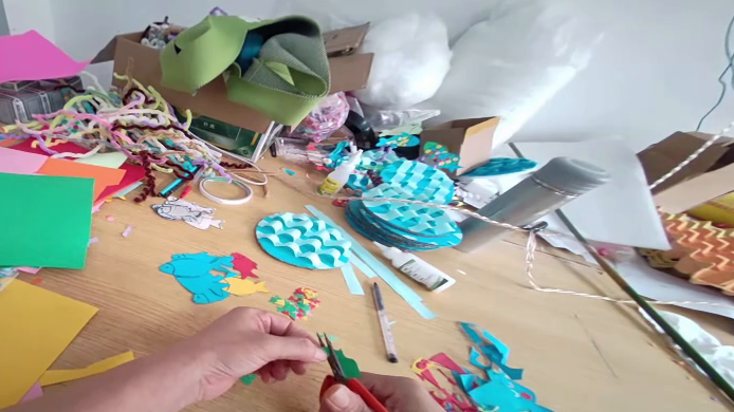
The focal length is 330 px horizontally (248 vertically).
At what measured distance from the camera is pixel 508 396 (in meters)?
0.42

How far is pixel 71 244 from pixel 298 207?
364 millimetres

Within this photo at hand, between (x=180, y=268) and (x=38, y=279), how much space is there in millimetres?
155

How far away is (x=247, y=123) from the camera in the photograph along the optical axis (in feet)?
1.89

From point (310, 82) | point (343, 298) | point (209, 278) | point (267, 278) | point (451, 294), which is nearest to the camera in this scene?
point (209, 278)

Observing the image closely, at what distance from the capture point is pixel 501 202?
0.64 meters

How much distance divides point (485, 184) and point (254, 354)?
0.78 m

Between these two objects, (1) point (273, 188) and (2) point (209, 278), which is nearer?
(2) point (209, 278)

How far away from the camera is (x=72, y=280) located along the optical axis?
24.5 centimetres

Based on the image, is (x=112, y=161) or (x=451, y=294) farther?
(x=451, y=294)

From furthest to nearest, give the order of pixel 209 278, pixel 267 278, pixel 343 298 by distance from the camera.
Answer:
pixel 343 298
pixel 267 278
pixel 209 278

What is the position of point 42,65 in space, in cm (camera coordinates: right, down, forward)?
(-54.4, -35.7, 46.0)

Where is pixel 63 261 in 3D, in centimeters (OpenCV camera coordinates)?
(-29.5, 7.1, 24.9)

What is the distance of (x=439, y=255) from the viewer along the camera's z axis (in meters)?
0.65

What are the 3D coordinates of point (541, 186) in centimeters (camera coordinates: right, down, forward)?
(20.6, -2.7, 61.1)

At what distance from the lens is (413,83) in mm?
931

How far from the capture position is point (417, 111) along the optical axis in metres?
1.01

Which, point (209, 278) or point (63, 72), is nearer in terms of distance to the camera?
point (209, 278)

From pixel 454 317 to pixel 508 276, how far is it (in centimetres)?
20.3

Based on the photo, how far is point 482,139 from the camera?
934mm

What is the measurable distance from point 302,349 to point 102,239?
11.05 inches

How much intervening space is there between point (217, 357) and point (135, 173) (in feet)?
1.29

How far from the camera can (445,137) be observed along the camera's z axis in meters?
0.87
